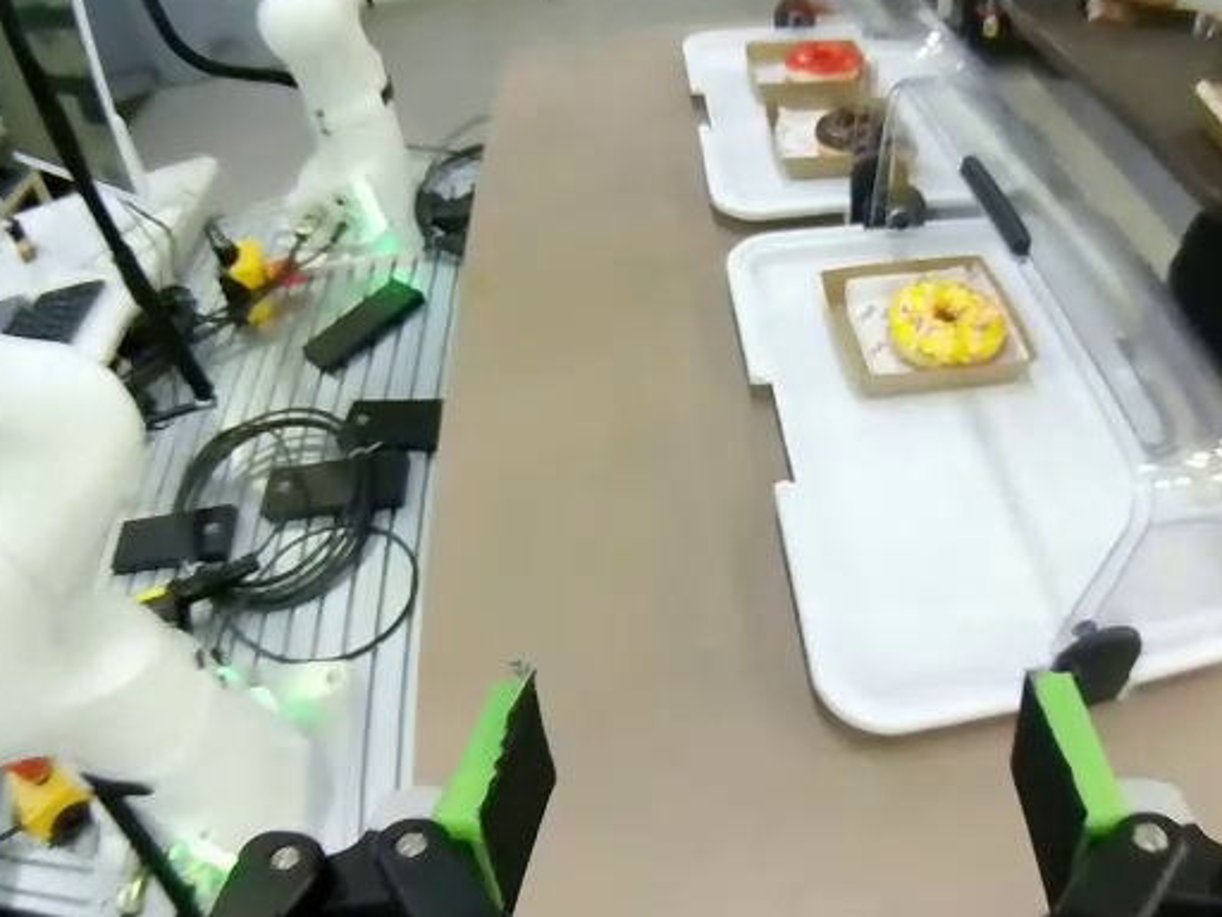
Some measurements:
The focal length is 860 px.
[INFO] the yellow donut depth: 658 millimetres
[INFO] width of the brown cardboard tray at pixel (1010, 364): 152 millimetres
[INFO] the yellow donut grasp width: 93 millimetres
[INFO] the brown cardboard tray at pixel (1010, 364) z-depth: 631 millimetres
